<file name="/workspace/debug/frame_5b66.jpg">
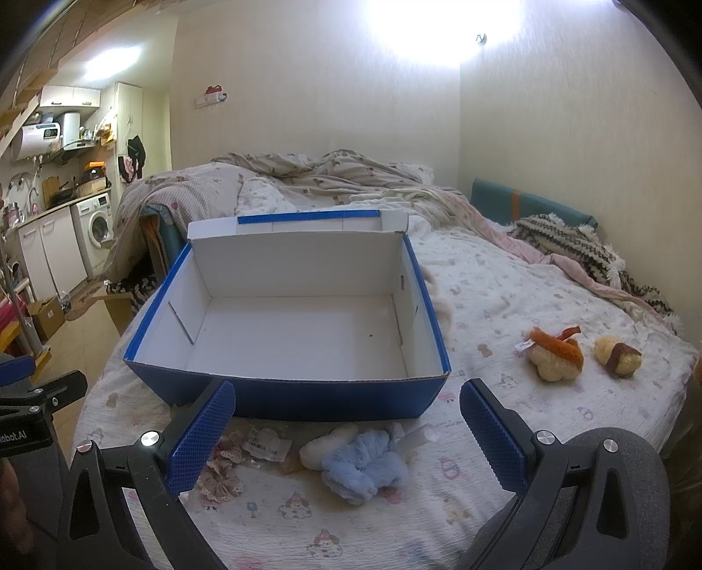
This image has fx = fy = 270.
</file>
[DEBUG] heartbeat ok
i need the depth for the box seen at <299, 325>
16.3 inches
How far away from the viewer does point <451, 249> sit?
34.2 inches
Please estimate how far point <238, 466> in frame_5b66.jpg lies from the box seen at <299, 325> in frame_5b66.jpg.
9.2 inches
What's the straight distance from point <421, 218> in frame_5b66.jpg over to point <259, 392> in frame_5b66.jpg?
40.6 inches
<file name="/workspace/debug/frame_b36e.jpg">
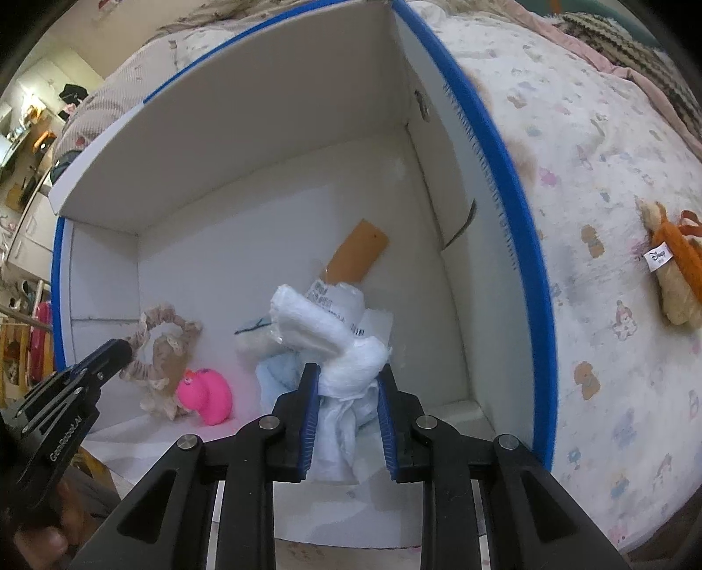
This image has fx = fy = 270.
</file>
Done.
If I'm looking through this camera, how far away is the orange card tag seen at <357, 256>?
7.0 inches
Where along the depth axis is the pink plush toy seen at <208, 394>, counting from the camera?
7.5 inches
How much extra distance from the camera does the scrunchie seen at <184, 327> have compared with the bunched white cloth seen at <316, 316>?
4.1 inches
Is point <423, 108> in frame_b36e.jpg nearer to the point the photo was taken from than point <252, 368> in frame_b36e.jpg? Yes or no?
yes
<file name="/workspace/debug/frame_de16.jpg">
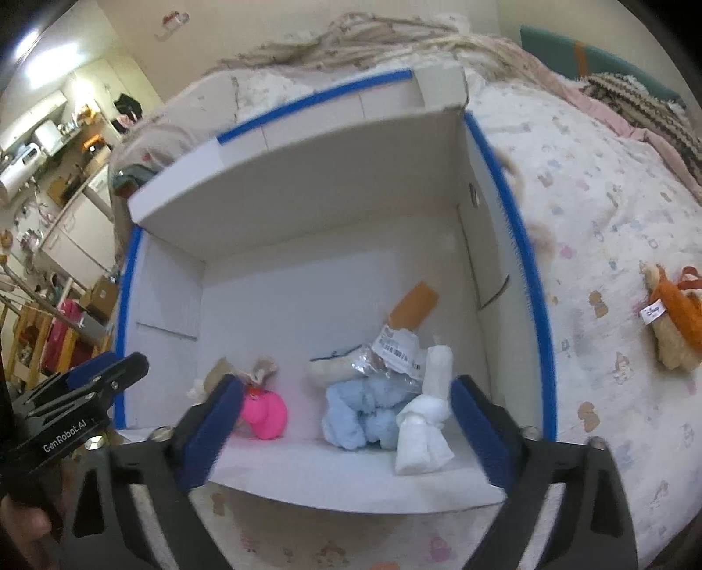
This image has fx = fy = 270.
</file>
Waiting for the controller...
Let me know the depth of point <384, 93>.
12.1 inches
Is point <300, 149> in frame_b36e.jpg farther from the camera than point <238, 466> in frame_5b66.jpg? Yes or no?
no
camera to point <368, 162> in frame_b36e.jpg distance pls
7.5 inches
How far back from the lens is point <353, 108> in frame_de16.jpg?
12.8 inches
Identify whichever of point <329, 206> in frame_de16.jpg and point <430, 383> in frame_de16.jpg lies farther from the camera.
point <329, 206> in frame_de16.jpg
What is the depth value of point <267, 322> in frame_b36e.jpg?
6.5 inches
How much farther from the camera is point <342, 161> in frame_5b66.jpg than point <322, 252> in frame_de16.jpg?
47.6 inches
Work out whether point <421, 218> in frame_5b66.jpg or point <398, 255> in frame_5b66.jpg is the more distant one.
point <421, 218> in frame_5b66.jpg
